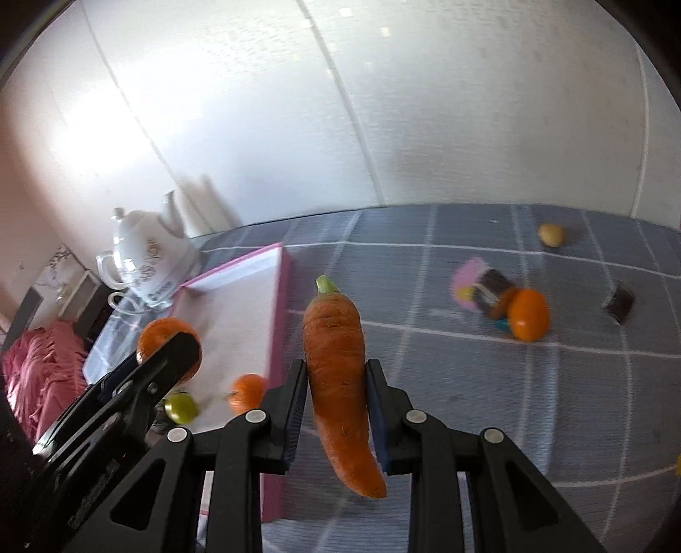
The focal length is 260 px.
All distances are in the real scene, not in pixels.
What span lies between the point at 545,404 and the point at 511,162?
26.2 cm

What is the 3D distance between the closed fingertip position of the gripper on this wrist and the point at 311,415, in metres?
0.093

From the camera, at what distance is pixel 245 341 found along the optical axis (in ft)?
0.900

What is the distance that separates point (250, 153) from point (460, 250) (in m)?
0.331

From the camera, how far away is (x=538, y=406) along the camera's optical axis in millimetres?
131

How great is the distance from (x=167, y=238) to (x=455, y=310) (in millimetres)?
440

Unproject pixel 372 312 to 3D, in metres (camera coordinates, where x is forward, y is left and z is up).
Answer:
(0.241, -0.035, -0.014)

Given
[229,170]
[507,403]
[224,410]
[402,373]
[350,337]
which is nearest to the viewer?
[350,337]

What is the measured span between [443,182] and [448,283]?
15.0 centimetres

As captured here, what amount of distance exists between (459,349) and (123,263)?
1.641 ft

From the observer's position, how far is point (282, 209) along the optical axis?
0.425 meters

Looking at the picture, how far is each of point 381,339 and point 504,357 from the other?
0.105m

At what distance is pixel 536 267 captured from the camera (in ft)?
0.651

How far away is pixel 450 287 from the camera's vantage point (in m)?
0.227

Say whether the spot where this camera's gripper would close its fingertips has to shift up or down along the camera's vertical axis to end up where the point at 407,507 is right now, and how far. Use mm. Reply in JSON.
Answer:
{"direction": "down", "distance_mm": 102}

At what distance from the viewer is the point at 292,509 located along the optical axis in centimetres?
14.7

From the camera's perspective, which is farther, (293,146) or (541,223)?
(293,146)

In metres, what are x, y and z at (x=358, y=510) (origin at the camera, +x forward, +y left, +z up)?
(0.135, -0.016, -0.146)

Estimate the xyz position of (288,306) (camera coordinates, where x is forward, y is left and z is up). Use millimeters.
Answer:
(286, 51, -10)

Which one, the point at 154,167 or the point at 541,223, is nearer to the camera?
the point at 541,223

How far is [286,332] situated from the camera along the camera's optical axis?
262 mm

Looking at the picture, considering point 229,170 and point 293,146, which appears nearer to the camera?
point 293,146

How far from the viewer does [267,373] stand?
7.92 inches

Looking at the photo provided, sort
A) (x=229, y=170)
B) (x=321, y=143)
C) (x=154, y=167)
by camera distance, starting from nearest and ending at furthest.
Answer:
(x=321, y=143)
(x=229, y=170)
(x=154, y=167)

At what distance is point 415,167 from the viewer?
29.0 centimetres

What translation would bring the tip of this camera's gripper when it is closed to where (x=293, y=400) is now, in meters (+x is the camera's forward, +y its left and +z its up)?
(-0.040, 0.016, -0.001)

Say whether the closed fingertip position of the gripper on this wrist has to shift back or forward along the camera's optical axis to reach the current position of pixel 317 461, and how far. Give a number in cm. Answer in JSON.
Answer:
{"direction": "forward", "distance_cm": 4.0}
